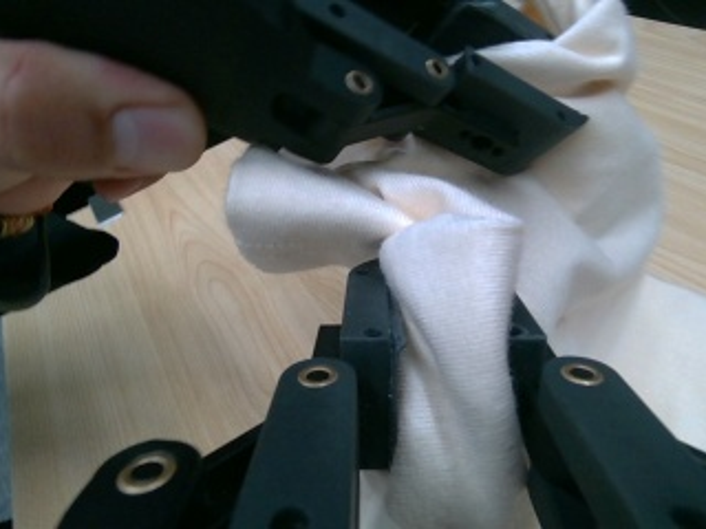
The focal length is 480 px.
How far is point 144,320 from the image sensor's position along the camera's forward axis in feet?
1.002

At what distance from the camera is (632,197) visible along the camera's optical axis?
5.21 inches

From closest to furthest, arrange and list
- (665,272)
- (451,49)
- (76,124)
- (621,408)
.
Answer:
(621,408) < (76,124) < (451,49) < (665,272)

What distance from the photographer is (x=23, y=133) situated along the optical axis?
8.2 cm

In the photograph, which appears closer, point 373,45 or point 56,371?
point 373,45

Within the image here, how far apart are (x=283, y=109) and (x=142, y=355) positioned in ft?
0.766

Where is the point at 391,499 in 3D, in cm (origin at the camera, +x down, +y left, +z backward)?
(4.0, -0.7, -8.1)

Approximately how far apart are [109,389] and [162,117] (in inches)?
9.11

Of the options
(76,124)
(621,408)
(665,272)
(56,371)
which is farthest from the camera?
(56,371)

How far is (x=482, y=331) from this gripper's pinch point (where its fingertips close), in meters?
0.034

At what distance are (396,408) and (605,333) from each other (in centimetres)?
16.3

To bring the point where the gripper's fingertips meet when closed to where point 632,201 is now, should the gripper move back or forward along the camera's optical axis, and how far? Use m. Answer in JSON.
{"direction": "forward", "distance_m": 0.022}

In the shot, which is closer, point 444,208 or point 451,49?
point 444,208

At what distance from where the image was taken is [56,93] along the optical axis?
8.1cm

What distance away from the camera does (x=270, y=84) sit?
0.089 meters

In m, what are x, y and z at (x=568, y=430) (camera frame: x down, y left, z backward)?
(0.022, -0.028, -0.060)

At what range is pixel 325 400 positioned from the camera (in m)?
0.065

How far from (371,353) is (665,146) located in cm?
33.1

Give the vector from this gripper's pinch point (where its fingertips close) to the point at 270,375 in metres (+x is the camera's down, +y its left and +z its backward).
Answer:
(0.050, 0.058, -0.142)

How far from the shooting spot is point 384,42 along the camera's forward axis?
0.091 metres

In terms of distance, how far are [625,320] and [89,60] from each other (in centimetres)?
22.1

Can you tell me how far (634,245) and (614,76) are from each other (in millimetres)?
59

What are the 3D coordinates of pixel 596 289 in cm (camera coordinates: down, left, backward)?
(0.8, -7.3, -13.8)

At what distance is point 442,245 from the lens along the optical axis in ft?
0.281

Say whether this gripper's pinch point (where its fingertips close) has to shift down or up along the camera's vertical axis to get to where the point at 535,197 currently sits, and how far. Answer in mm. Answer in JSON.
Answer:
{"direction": "up", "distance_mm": 26}

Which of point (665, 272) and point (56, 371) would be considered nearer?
point (665, 272)

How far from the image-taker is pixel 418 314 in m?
0.083
